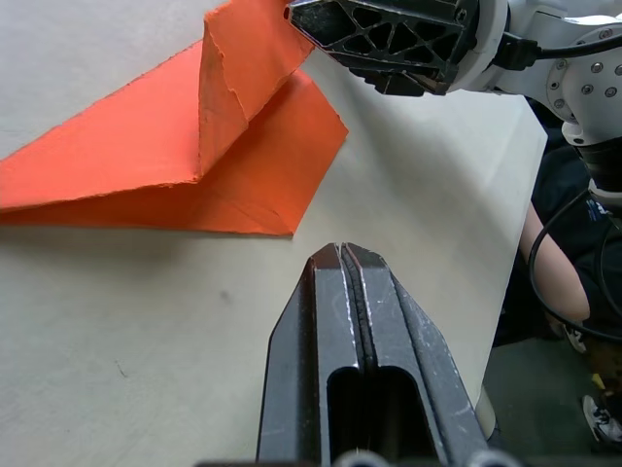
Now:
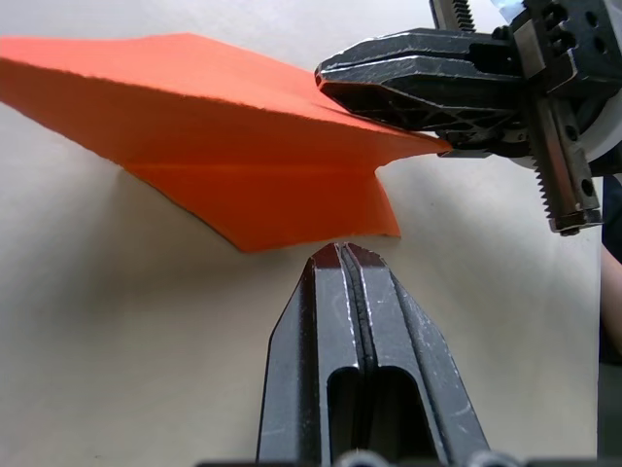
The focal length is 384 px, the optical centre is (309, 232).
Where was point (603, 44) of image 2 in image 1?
out of view
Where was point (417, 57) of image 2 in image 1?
out of view
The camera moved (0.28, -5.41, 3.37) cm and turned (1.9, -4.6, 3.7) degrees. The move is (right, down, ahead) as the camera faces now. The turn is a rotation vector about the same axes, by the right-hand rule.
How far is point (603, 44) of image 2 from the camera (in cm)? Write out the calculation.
In image 1: out of view, so can't triangulate
Depth by eye ≈ 12.0 cm
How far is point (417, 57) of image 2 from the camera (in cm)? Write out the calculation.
In image 1: out of view, so can't triangulate
Depth by eye ≈ 11.3 cm
